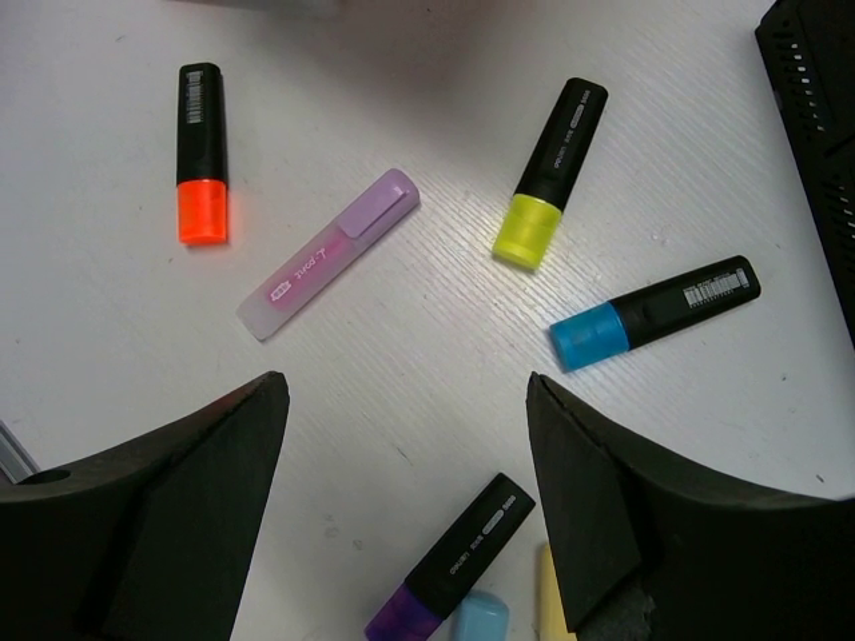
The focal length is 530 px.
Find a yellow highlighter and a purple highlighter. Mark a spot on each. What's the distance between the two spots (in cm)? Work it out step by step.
Yellow highlighter: pixel (551, 174), depth ≈ 27.0 cm
Purple highlighter: pixel (448, 561), depth ≈ 25.5 cm
Gap across the image ≈ 20.1 cm
Depth gap = 27.0 - 25.5 = 1.5 cm
Straight-line distance = √(gap across the image² + depth gap²) = √(20.1² + 1.5²) = 20.2 cm
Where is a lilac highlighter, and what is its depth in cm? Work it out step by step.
Location: (327, 254)
Edges: (247, 327), (410, 181)
Apparent size = √((410 - 247)² + (327 - 181)²) = 219 px
Physical size ≈ 11.8 cm
Distance from the camera = focal length · physical size / apparent size = 530 · 11.8 / 219 = 28.6 cm
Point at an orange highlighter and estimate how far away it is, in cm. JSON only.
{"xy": [202, 134], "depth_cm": 29.0}
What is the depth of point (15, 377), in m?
0.301
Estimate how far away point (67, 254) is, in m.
0.306
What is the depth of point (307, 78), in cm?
30.3
